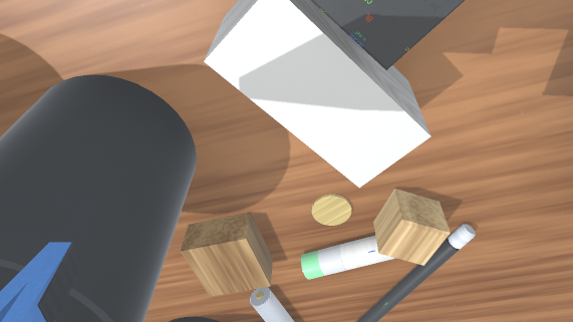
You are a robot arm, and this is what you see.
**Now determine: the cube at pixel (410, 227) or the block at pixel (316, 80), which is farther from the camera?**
The cube

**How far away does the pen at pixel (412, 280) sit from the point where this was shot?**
About 25.5 cm

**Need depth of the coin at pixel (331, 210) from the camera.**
About 23.2 cm

